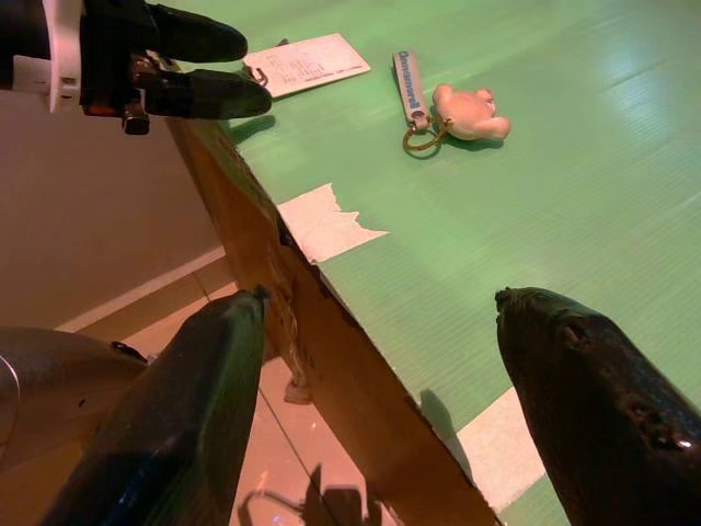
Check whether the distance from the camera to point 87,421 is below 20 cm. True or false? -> false
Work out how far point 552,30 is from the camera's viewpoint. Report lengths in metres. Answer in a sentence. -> In this image, the depth of point 552,30 is roughly 0.361 m.
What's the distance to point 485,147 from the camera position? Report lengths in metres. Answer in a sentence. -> Along the camera's viewing axis, point 485,147 is 0.280 m out.
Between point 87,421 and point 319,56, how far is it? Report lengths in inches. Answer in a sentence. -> Measured in 3D, the distance from point 319,56 to point 87,421 is 14.2 in.
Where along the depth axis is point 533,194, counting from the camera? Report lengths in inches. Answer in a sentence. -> The range from the camera to point 533,194 is 10.2 in.
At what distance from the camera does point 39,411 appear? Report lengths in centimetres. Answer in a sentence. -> The z-distance from the camera to point 39,411 is 31.9 cm.
